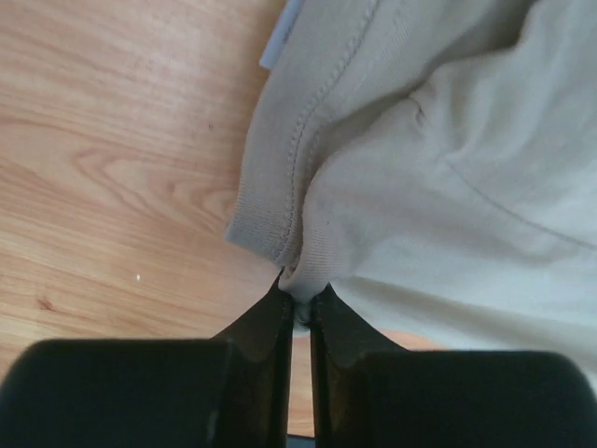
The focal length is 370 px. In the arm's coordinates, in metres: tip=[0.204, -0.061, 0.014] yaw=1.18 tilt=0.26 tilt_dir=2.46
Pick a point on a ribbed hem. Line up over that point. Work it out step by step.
Ribbed hem: pixel (280, 245)
Where the gripper would land: (301, 269)
Error right in the image: about -0.008 m
Error up in the image: about 0.019 m
Image right, in the arm's axes = (cos(yaw), sin(yaw)) = (cos(1.18), sin(1.18)) = (0.381, 0.925)
Image up, in the arm's axes = (-sin(yaw), cos(yaw)) = (-0.925, 0.381)
Move = error right * image right + error up * image up = -0.008 * (0.381, 0.925) + 0.019 * (-0.925, 0.381) = (-0.021, 0.000) m
Goal = tip + move = (0.204, -0.061) + (-0.021, 0.000) = (0.183, -0.061) m
Length of the move = sqrt((-0.021)^2 + 0.000^2) = 0.021 m
Lined up already (within 0.02 m)? 0.021 >= 0.02, so no
